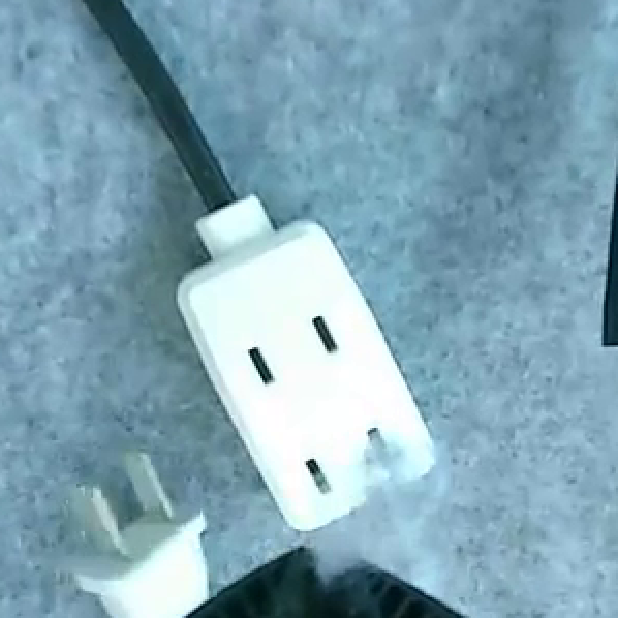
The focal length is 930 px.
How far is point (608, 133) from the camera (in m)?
0.18
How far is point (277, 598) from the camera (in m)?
0.12
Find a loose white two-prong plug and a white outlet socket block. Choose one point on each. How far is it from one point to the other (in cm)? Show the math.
Loose white two-prong plug: pixel (137, 557), depth ≈ 17.2 cm
White outlet socket block: pixel (302, 379), depth ≈ 15.9 cm
Offset across the image ≈ 4.6 cm
Depth offset = 17.2 − 15.9 = 1.3 cm
Total distance = √(offset across the image² + depth offset²) = √(4.6² + 1.3²) = 4.8 cm
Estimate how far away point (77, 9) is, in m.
0.15
